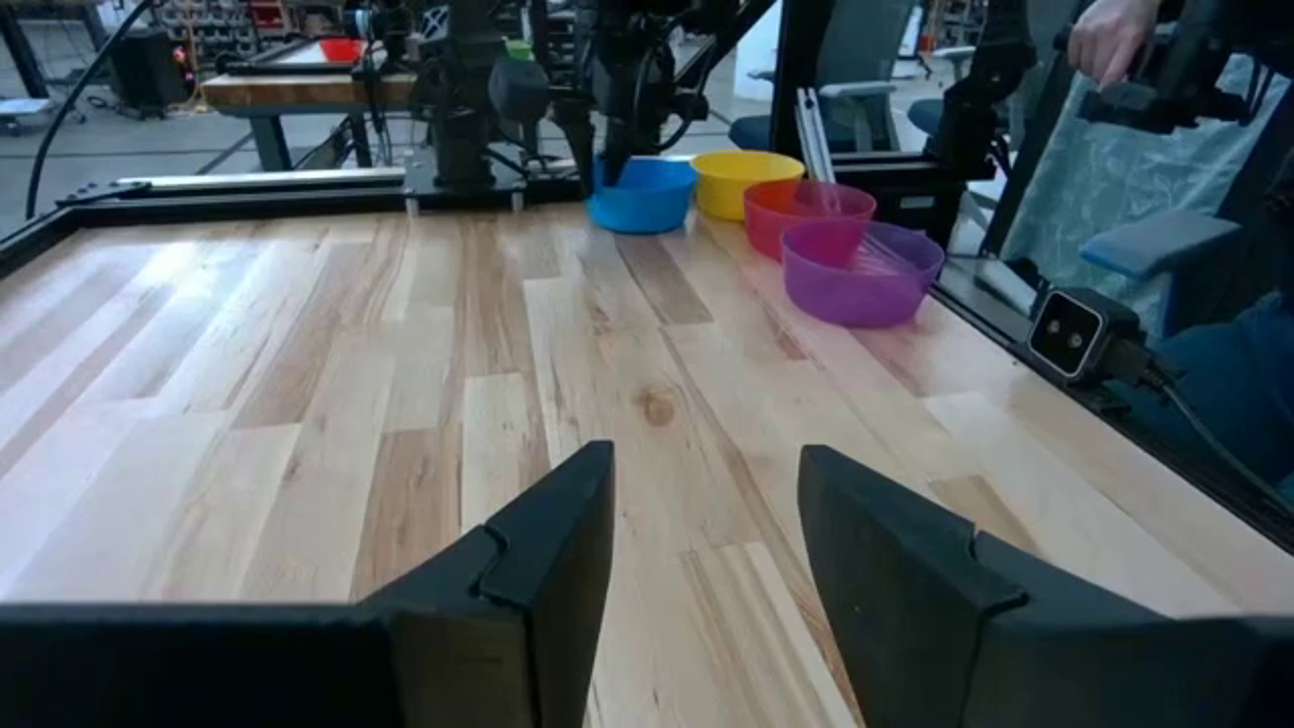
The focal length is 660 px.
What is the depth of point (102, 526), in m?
0.298
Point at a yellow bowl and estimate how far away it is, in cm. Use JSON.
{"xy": [730, 180], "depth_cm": 64.3}
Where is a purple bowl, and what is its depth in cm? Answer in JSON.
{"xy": [892, 253], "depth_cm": 52.7}
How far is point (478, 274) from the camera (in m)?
0.555
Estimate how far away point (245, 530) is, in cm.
29.7
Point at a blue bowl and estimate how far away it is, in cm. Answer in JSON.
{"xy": [639, 209], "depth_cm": 62.6}
